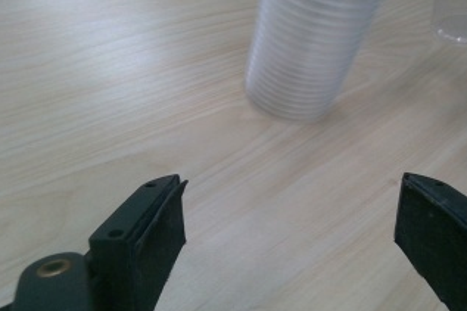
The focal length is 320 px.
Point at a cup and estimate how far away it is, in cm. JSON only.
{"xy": [310, 28], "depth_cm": 17.4}
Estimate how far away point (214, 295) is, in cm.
15.4
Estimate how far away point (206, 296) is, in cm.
15.3
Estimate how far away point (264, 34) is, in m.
0.194
